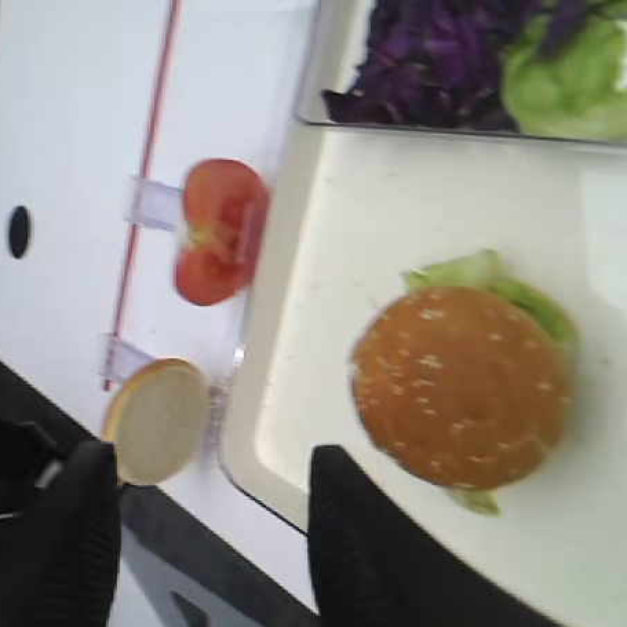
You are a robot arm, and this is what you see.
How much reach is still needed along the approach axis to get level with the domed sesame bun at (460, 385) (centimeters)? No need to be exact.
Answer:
14 cm in the pointing direction.
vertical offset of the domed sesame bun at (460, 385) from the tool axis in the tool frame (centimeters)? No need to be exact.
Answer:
Shift 5 cm down.
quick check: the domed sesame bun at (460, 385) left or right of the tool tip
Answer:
Right, as far as I can tell.
